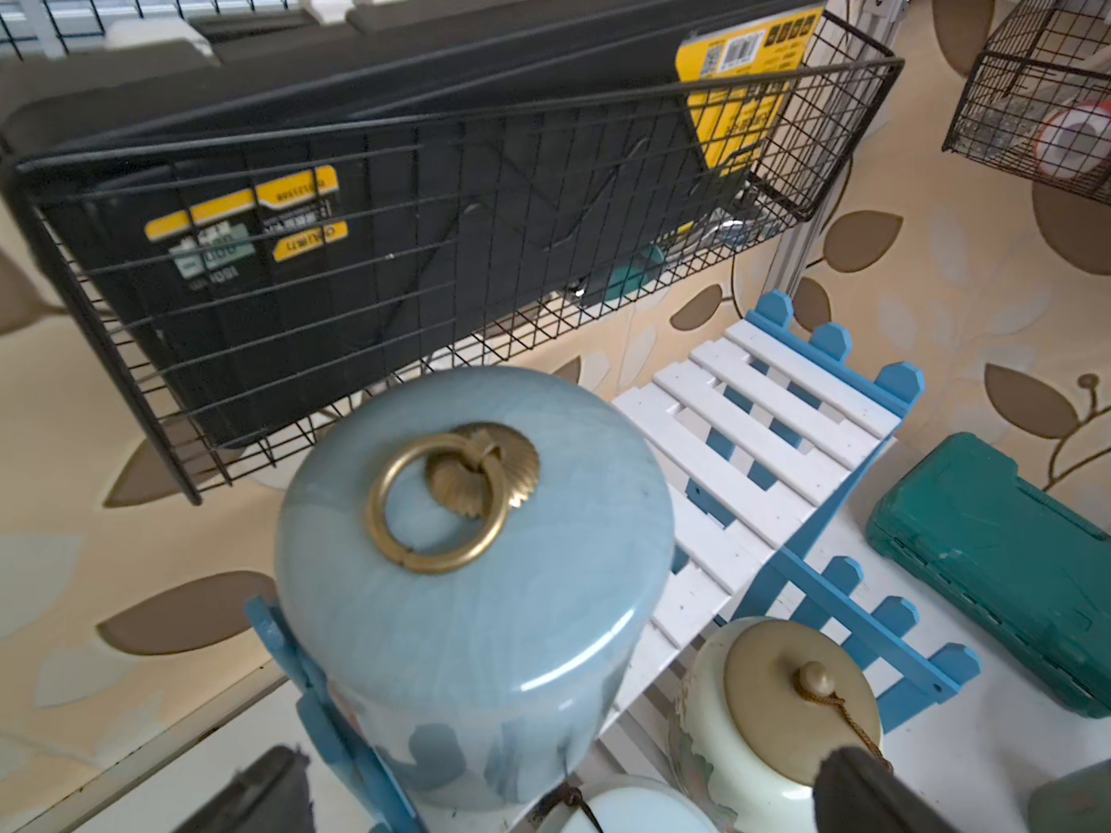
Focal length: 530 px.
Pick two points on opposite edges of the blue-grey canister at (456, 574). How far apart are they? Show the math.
True size ≈ 7.1 cm
Edge pixels: (286, 499), (631, 651)
Size in the image = √((631 - 286)² + (651 - 499)²) = 377 px
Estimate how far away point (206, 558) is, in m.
0.361
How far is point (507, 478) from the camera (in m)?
0.097
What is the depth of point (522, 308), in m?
0.202
